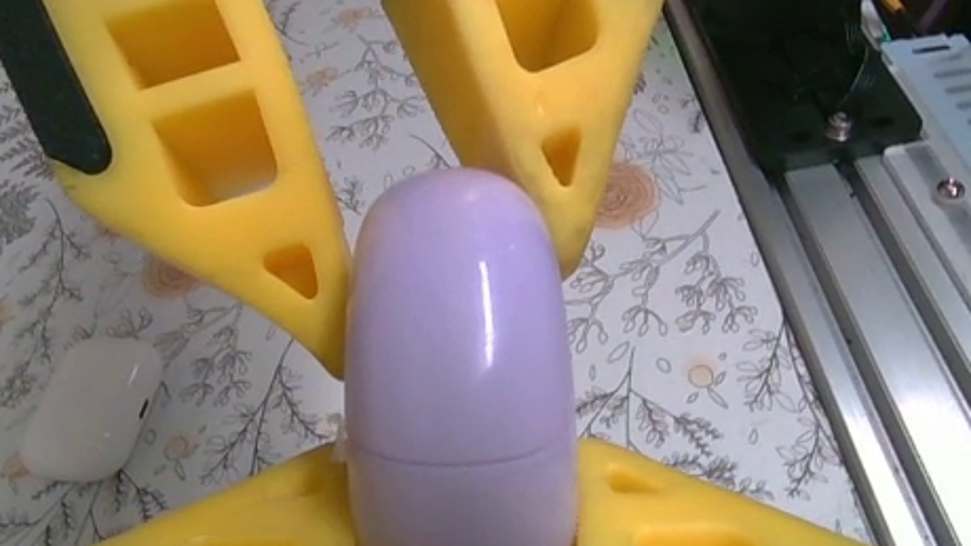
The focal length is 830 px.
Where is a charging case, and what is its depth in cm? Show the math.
Location: (89, 412)
Opposite edges: (61, 480), (124, 340)
Size in the image = √((124 − 61)² + (480 − 340)²) = 154 px
True size ≈ 6.2 cm
Depth = focal length × true size / size in the image = 830 × 6.2 / 154 = 33.4 cm
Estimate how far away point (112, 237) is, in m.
0.411
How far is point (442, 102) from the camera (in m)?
0.107
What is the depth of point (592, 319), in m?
0.325
